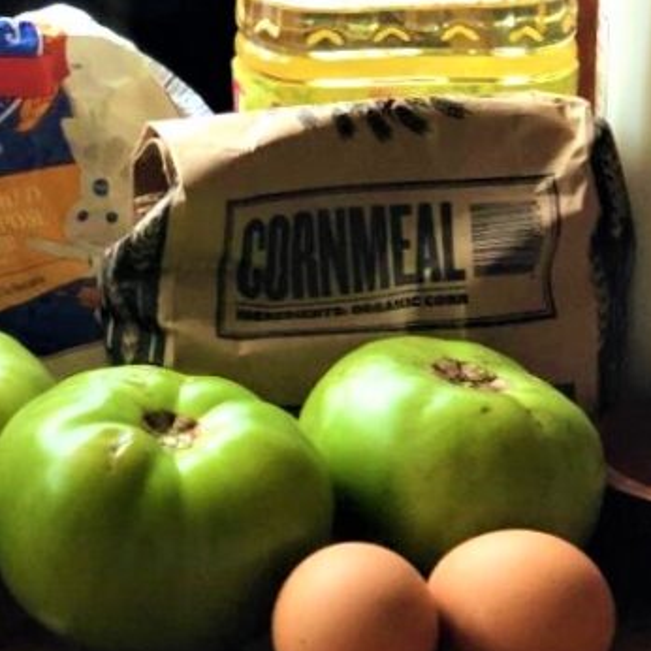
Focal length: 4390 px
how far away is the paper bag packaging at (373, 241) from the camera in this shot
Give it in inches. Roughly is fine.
About 51 in from the camera.

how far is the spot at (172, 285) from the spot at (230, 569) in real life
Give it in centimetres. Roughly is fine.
About 13 cm.

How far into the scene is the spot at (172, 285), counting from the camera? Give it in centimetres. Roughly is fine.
The depth is 130 cm.

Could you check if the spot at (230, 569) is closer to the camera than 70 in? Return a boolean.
True

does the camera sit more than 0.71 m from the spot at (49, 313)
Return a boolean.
True

